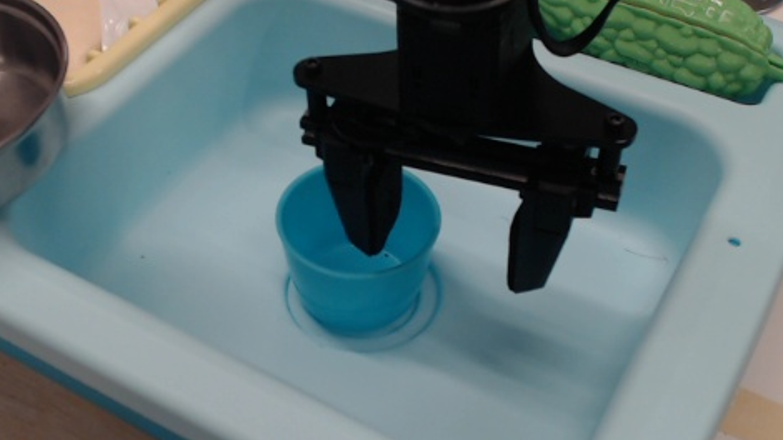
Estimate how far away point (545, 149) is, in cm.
30.2
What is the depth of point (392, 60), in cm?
30.7
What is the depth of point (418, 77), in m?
0.280
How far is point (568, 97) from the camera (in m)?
0.291
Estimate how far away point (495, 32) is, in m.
0.261
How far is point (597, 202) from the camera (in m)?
0.296
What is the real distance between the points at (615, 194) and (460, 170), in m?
0.047
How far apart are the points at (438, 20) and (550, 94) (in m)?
0.047
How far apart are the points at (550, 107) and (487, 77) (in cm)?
2.7
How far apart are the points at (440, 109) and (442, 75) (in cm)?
1.2
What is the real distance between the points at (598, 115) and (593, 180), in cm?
2.0
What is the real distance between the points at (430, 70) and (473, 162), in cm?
3.9
